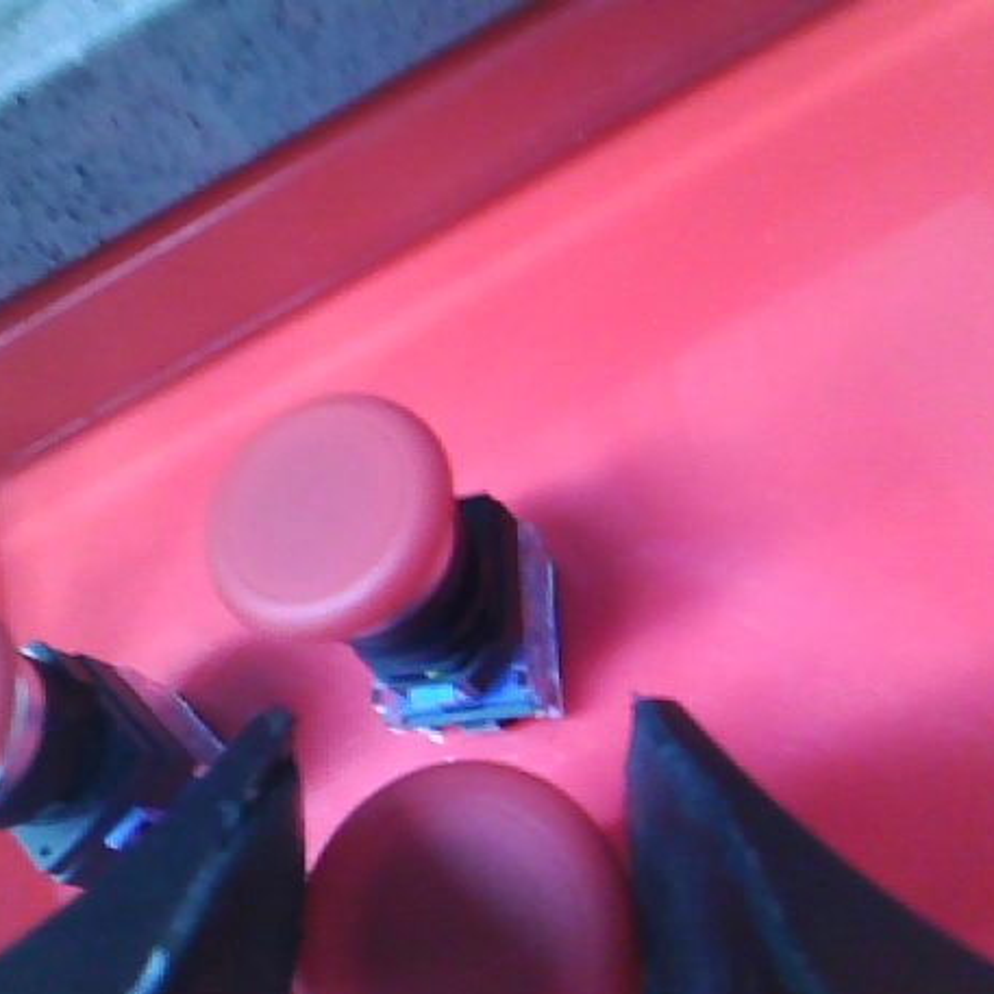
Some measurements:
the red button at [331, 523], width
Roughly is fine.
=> I'd say 4 cm.
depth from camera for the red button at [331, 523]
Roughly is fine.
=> Approximately 15 cm.
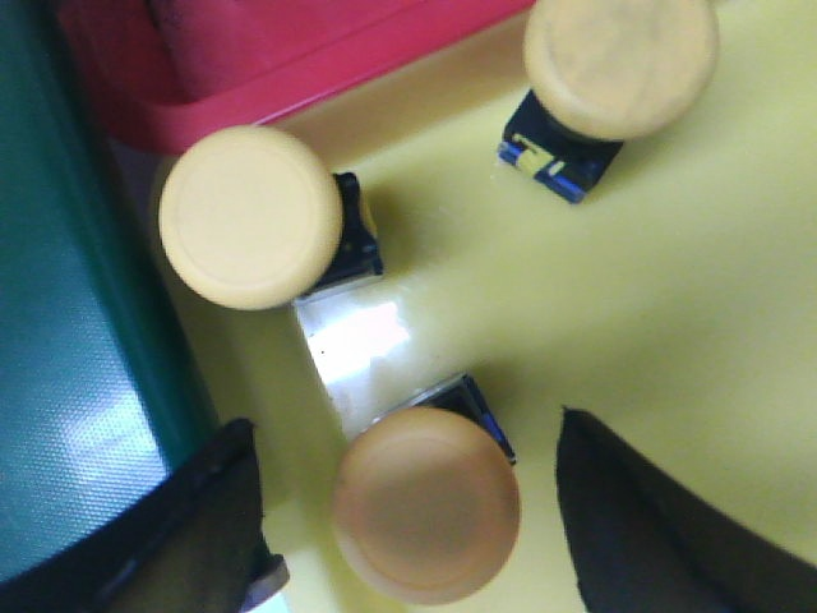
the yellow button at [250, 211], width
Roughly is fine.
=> I'd say 4 cm.
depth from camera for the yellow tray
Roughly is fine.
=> Approximately 20 cm.
